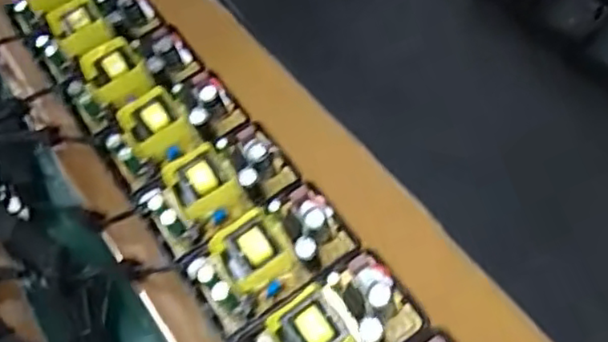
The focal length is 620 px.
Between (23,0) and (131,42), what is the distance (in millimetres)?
76

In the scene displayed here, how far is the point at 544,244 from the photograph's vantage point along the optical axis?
0.403m

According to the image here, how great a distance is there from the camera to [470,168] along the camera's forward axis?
425mm

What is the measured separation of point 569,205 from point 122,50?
29.0 centimetres

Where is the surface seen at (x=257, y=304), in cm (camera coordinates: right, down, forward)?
(-2.0, 5.6, 26.2)

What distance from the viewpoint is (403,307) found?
248mm

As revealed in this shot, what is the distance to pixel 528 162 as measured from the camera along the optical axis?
1.365 ft

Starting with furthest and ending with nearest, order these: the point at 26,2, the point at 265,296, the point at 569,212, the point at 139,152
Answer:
the point at 569,212
the point at 26,2
the point at 139,152
the point at 265,296

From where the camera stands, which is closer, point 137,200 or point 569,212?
point 137,200

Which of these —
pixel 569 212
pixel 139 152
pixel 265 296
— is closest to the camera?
pixel 265 296

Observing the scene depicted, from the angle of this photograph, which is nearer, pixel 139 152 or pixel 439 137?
pixel 139 152

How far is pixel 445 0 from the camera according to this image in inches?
17.18

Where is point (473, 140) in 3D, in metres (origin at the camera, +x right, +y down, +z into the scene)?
(0.116, -0.021, 0.427)

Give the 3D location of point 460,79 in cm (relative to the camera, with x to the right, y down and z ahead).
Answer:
(10.8, -6.4, 43.1)

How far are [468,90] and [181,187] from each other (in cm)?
22.8

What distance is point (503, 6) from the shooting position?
1.383ft

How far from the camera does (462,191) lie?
1.393ft

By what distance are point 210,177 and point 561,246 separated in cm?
24.3

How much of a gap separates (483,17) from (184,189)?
250mm

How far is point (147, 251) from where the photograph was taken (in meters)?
0.295

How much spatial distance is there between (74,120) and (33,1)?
71 mm

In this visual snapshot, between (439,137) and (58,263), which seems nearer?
(58,263)

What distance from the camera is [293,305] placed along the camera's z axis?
243mm
